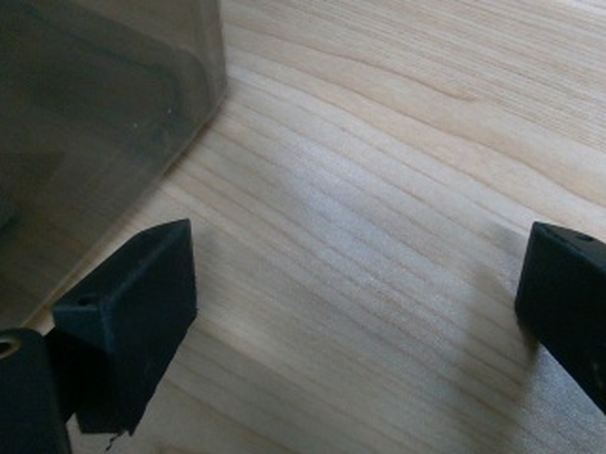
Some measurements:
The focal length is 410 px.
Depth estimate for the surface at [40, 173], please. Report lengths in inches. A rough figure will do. 5 inches.
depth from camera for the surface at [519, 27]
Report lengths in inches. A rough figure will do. 6 inches.
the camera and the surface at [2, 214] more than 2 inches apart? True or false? True.
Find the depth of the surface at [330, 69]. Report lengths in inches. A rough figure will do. 6 inches.
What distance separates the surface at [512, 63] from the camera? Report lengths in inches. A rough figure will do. 5 inches.
